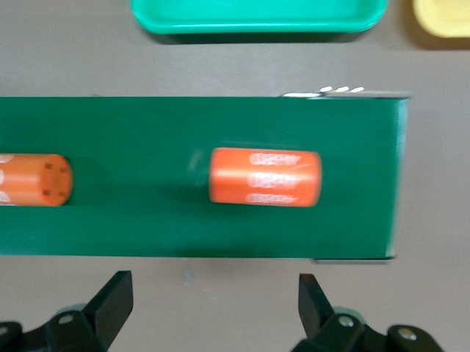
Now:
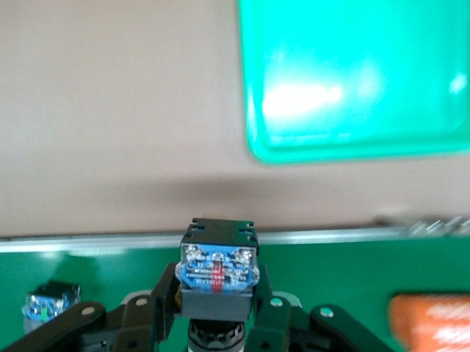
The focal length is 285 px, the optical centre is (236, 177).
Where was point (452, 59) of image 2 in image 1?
out of view
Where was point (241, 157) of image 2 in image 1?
[132, 32]
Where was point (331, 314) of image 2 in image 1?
on the gripper
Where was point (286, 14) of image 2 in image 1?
out of view
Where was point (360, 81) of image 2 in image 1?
out of view
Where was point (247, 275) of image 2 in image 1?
moved
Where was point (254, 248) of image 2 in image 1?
moved
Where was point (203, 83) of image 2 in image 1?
out of view
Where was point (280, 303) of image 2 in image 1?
on the gripper
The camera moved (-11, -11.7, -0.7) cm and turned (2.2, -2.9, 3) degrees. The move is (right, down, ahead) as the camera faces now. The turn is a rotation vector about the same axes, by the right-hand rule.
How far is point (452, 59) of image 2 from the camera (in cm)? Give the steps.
Same point in image 1: out of view, so can't triangulate
Depth ≈ 30.0 cm
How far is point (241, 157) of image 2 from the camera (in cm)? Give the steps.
Same point in image 1: (132, 32)
Lens distortion: small
Without the rotation = (132, 32) rotated by (-2.2, 2.9, -3) degrees = (143, 53)
Disparity in y = 53 - 157 = -104 px
Pixels from centre = 53 - 177 = -124 px
Depth = (focal length × move down - pixels from centre × move ahead) / disparity = (285 × (-11.7) - (-124) × (-0.7)) / (-104) = (-3334.5 - 86.8) / (-104) = -3421.3 / (-104) = 32.9 cm
